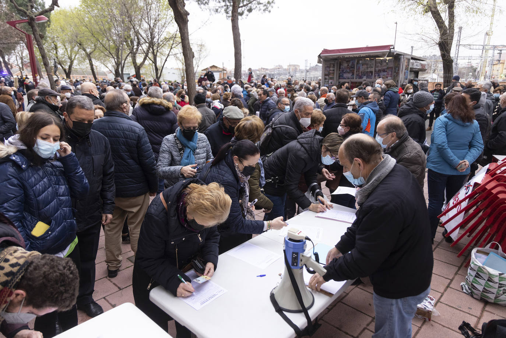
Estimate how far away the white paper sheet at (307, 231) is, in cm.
252.9
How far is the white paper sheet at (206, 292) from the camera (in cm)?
178.9
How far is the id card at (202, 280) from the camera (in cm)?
188.5
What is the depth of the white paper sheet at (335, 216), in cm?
285.5
